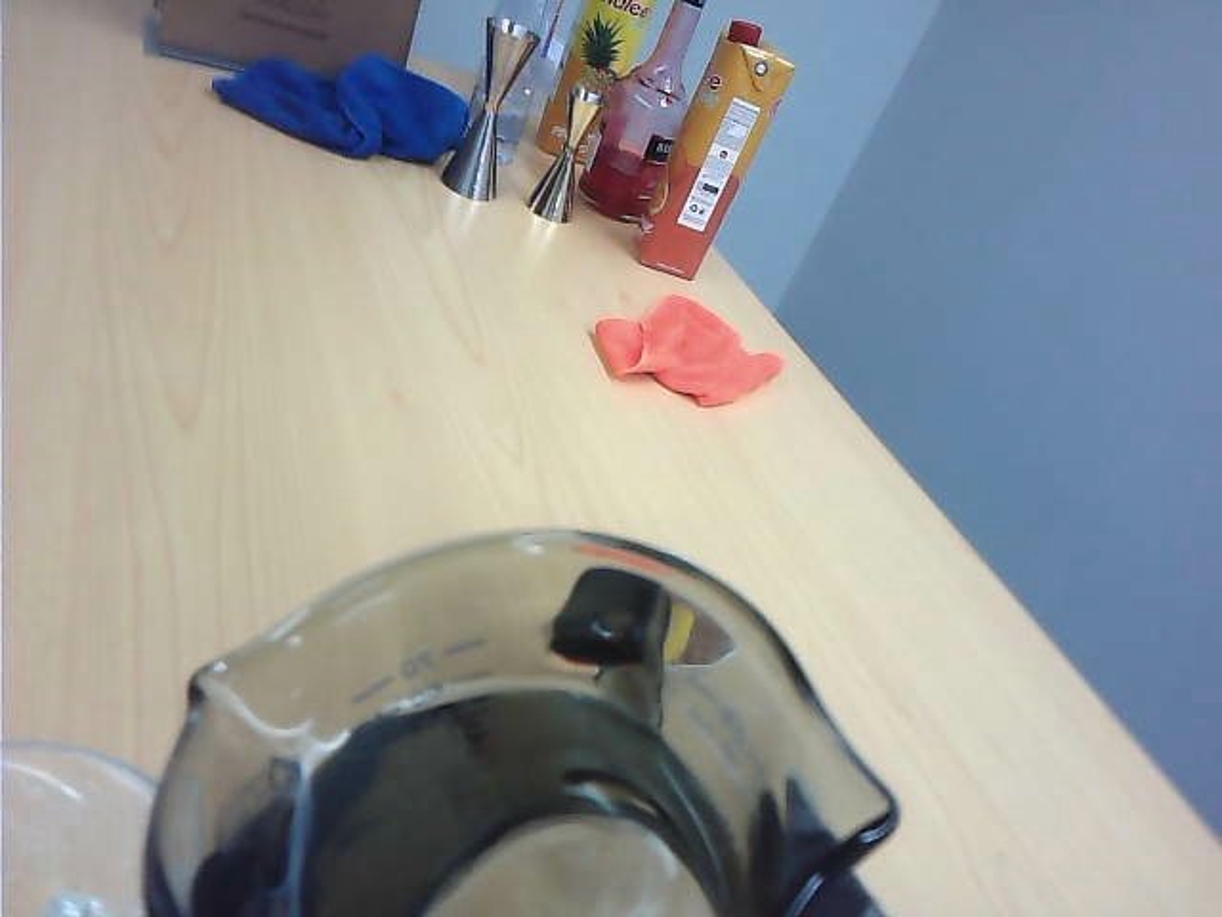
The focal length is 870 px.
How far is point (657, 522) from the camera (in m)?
0.581
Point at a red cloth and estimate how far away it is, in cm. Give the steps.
Pixel: (680, 342)
Opposite edges: (602, 320), (772, 378)
Size in the image = √((772 − 602)² + (378 − 320)²) = 180 px
Physical size ≈ 16.4 cm
Depth = focal length × physical size / size in the image = 870 × 16.4 / 180 = 79.3 cm
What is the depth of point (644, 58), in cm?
102.6
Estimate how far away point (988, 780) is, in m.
0.512
